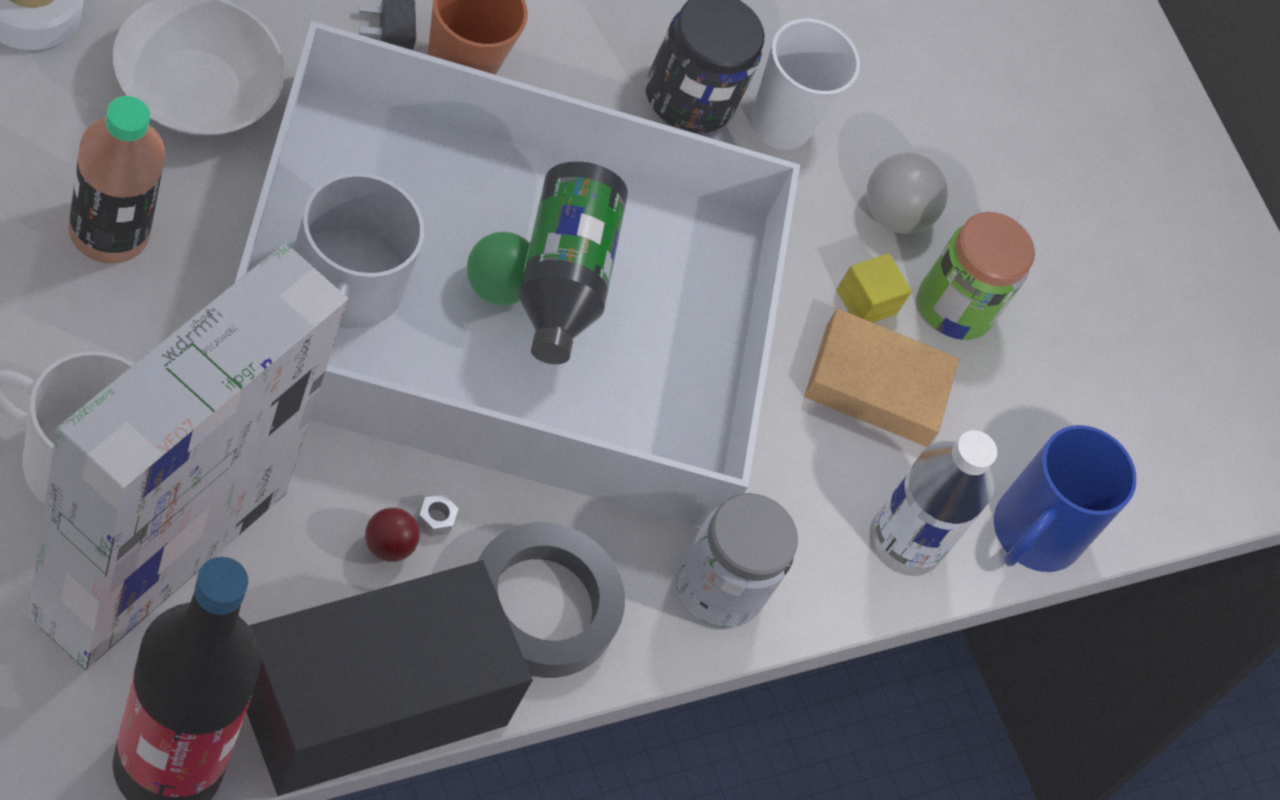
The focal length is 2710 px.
what depth is the ball at (392, 534) at
Answer in centimetres. No need to be exact. Write numbers in words. -> one hundred ninety-four centimetres
Give me the depth of the mug at (1050, 518). Answer in centimetres. No need to be exact. Write numbers in words. -> two hundred three centimetres
Estimate the camera's range to the box at (384, 676). Answer in centimetres. No need to be exact. Write numbers in words. -> one hundred eighty-four centimetres
What depth does the camera see the spot at (1201, 117) at (centimetres)? No need to be exact. Write numbers in words. -> two hundred thirty-nine centimetres
From where this photo was taken, how far away is the cup at (476, 31) (centimetres)? No need to be exact. Write numbers in words. -> two hundred nineteen centimetres
